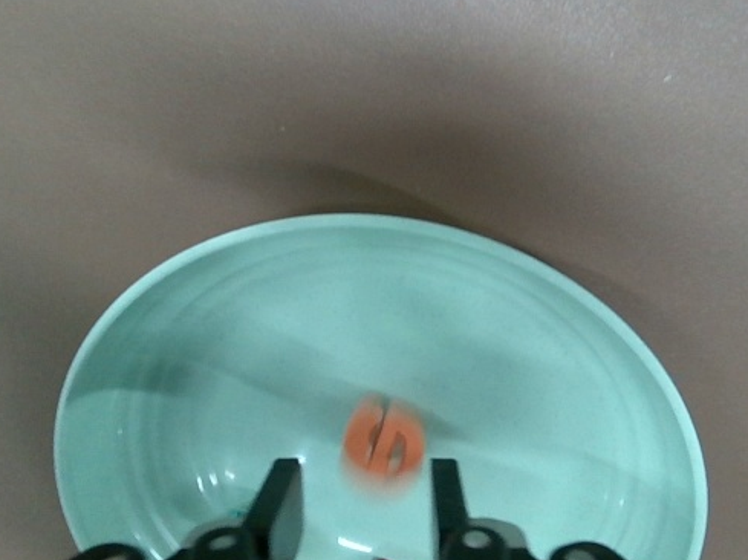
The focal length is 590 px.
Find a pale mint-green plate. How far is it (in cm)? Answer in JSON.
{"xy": [234, 361], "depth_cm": 18.2}
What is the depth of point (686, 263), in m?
0.165
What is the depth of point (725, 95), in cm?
14.8
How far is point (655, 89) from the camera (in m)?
0.148
